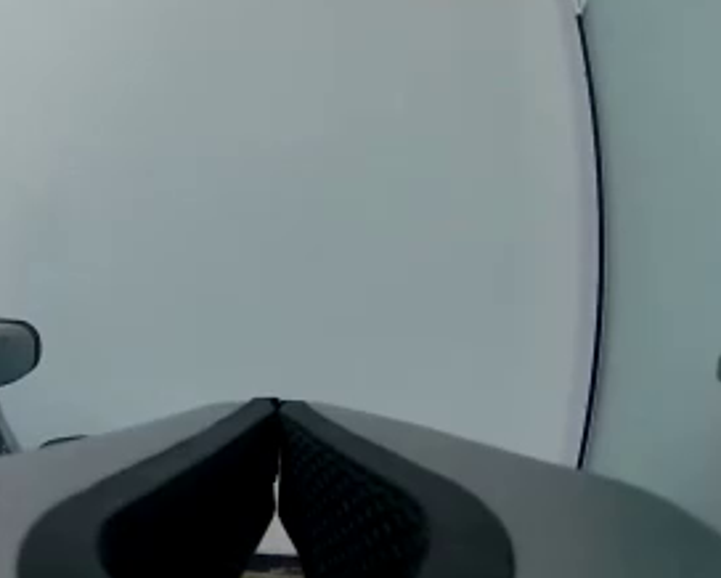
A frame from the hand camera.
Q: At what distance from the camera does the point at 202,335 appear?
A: About 1002mm
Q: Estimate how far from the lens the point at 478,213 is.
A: About 1006mm
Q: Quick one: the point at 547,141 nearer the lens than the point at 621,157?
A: No
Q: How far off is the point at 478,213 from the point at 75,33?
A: About 1284mm
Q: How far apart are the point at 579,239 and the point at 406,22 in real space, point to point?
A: About 719mm
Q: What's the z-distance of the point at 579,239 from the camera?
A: About 933mm
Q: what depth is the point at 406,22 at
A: About 948mm
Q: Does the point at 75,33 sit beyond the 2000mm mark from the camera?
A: No
